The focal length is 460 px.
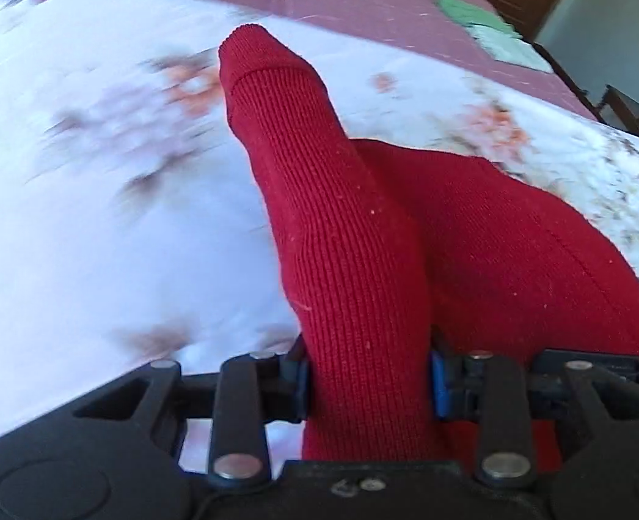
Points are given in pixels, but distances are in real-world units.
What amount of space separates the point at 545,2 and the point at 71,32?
3443mm

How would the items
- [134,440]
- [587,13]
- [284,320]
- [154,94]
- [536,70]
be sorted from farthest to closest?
[587,13], [536,70], [154,94], [284,320], [134,440]

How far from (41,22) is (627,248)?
550 millimetres

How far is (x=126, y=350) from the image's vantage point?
0.187 metres

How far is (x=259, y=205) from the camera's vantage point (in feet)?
0.855

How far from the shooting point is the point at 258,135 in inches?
6.56

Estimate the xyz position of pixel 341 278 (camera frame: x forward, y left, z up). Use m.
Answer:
(0.130, -0.006, -0.005)

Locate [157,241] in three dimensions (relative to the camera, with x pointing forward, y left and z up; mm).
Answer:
(226, 84, 8)

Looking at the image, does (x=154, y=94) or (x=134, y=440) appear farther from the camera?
(x=154, y=94)

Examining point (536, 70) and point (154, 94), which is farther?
point (536, 70)

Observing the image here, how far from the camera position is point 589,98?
2598 mm

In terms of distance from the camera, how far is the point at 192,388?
0.318ft

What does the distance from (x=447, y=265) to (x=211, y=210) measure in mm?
136

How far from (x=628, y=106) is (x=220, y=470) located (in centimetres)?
273.9

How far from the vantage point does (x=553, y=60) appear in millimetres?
2900

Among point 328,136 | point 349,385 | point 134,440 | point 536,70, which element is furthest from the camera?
point 536,70

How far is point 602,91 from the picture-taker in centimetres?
247.3

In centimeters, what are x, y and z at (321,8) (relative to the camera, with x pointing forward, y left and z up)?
(105.0, 0.9, 64.0)

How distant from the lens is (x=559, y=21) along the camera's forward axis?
275.1 cm

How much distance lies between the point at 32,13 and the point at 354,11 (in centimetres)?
99.5

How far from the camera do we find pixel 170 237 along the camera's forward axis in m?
0.231

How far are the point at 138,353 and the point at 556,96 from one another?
1376mm
